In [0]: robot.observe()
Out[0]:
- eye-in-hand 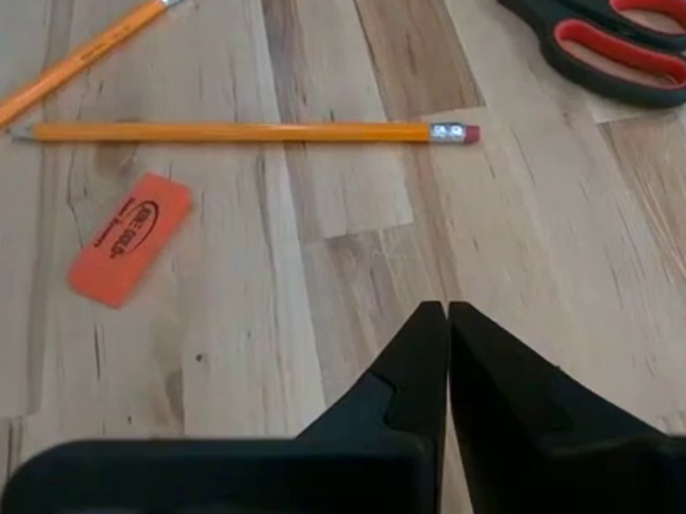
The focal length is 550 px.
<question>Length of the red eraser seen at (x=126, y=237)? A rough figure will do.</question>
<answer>5 cm</answer>
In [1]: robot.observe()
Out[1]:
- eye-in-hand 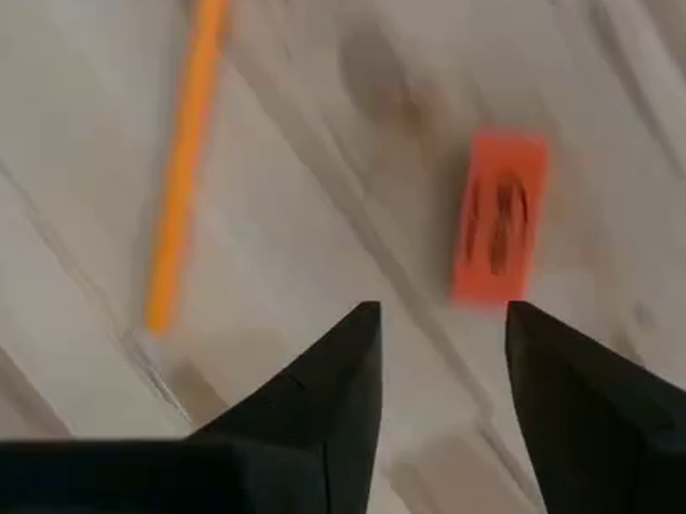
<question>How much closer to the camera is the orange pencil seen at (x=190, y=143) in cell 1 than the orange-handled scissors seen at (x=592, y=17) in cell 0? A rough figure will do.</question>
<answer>10 cm</answer>
